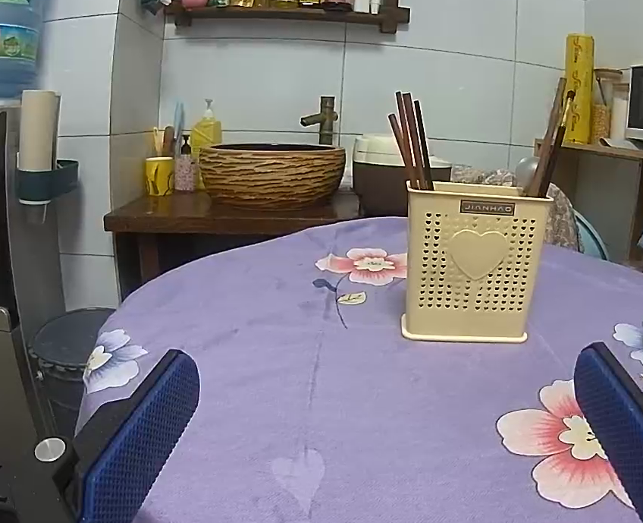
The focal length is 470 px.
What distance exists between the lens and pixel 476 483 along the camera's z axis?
26.5 cm

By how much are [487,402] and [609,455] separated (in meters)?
0.29

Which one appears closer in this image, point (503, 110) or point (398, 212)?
point (398, 212)

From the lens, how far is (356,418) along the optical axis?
0.34 meters

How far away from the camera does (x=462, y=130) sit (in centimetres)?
145.3

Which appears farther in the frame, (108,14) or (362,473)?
(108,14)

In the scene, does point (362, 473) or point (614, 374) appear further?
point (362, 473)

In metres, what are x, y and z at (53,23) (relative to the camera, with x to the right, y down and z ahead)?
(-0.699, -0.561, 0.916)

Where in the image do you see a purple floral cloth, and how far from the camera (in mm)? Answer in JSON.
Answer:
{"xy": [386, 467], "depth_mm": 287}

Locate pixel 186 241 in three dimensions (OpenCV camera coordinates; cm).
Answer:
(-34.5, -4.5, 115.7)

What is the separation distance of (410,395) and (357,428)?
0.06 meters

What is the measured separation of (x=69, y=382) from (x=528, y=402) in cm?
85.5

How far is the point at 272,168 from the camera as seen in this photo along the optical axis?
102.9cm

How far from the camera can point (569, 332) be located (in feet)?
1.52

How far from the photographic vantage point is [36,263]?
952 mm

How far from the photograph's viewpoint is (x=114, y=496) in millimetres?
74

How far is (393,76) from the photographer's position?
54.81 inches

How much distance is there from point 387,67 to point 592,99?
2.221 feet

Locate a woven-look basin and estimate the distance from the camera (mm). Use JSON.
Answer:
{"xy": [273, 171], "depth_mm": 1033}

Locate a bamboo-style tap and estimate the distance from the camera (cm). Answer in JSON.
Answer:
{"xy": [322, 113], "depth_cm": 132.3}
